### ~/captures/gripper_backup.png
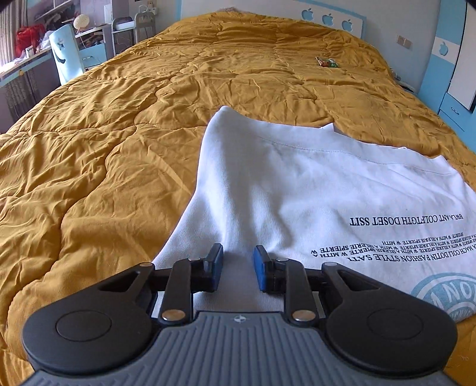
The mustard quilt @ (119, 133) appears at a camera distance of 30 centimeters.
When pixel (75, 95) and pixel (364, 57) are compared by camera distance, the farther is pixel (364, 57).
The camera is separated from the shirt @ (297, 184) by 21 centimeters.
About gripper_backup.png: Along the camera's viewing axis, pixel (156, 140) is 28 centimeters out.
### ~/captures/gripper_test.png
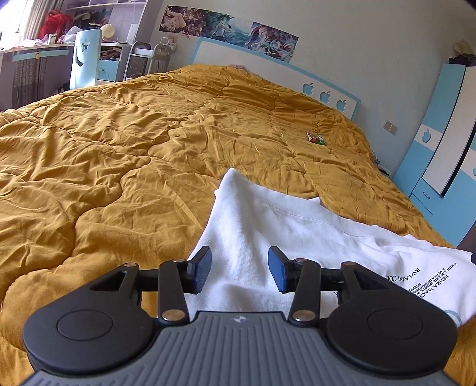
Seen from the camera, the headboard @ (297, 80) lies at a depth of 168 centimeters.
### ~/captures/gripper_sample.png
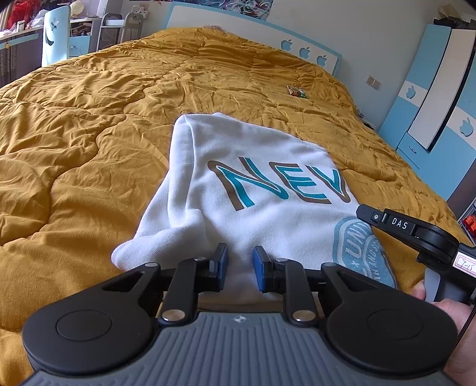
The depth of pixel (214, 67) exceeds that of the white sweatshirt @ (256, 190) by 77 centimeters.
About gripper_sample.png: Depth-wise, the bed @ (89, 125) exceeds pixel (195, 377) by 22 centimeters.
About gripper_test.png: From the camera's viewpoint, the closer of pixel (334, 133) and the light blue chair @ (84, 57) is the light blue chair @ (84, 57).
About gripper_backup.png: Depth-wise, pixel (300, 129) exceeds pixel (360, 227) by 14 centimeters.
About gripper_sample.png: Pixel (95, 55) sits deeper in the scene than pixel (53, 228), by 47 centimeters.
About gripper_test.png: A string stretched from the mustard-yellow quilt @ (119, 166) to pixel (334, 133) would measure 150 centimeters.
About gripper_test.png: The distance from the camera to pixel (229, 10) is 142 centimeters.
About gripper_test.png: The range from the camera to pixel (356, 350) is 4 centimeters.
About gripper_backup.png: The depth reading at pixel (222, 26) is 108 centimeters.
